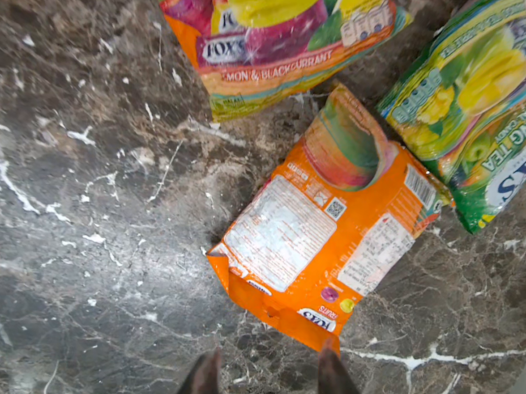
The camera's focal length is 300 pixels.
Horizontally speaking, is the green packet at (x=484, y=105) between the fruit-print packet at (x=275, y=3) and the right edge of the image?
Yes
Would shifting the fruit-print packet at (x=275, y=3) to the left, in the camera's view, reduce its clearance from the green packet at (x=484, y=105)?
No
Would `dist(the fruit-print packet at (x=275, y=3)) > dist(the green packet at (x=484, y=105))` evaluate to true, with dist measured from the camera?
No
